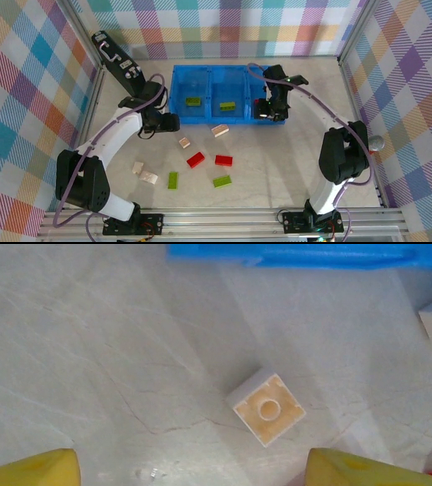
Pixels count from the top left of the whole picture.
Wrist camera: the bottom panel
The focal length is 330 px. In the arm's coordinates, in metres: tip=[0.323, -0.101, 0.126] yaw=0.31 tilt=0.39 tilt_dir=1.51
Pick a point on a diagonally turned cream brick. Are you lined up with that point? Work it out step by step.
Diagonally turned cream brick: pixel (268, 408)
Where the gripper would land: (163, 385)
Error right in the picture ≈ 0.057 m
Error up in the picture ≈ -0.012 m
Picture right, in the arm's axes = (cos(yaw), sin(yaw)) = (cos(0.31), sin(0.31)) = (0.952, 0.305)
Picture up, in the arm's axes = (-sin(yaw), cos(yaw)) = (-0.305, 0.952)
Move = error right × picture right + error up × picture up = 0.057 × (0.952, 0.305) + (-0.012) × (-0.305, 0.952) = (0.058, 0.006) m
New position = tip + move = (0.323, -0.101) + (0.058, 0.006) = (0.381, -0.095) m
Distance to move = √(0.058² + 0.006²) = 0.058 m
Lined up (within 0.02 m)? 0.058 ≥ 0.02, so no
